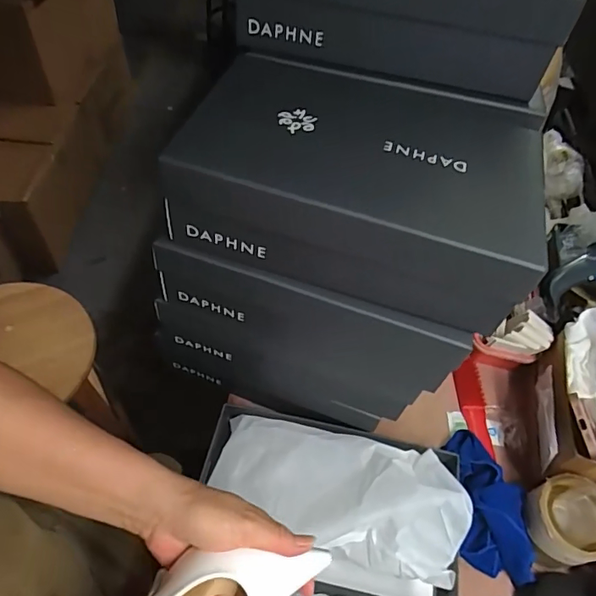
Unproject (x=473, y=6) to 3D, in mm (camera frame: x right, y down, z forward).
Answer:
(151, -250, 419)

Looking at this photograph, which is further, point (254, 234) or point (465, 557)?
point (465, 557)

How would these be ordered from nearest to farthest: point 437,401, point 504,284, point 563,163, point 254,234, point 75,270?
point 504,284 → point 254,234 → point 437,401 → point 563,163 → point 75,270

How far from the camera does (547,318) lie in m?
0.709

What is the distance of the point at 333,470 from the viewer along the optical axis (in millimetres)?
550

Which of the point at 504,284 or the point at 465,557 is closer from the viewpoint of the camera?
the point at 504,284

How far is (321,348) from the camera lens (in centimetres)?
50.6

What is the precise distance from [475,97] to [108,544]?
0.575 m

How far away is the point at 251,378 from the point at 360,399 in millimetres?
137

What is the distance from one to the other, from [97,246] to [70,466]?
1.381 metres

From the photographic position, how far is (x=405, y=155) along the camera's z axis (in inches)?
16.27

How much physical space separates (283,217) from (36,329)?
64.0 cm

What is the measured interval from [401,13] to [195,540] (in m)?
0.466

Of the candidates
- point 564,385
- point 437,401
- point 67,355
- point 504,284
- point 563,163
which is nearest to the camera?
point 504,284

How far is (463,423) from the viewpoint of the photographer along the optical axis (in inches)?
26.88

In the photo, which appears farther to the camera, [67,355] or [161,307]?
[67,355]

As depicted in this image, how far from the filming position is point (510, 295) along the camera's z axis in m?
0.376

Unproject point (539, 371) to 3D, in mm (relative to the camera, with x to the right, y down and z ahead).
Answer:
(335, 102, 678)

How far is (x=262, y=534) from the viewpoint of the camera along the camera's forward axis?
364mm

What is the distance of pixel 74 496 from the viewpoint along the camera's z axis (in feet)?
1.172

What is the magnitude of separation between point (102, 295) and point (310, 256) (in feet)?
4.279

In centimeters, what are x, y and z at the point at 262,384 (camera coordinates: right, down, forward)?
(-4.4, 10.9, 61.3)

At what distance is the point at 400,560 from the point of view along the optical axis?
0.492 meters
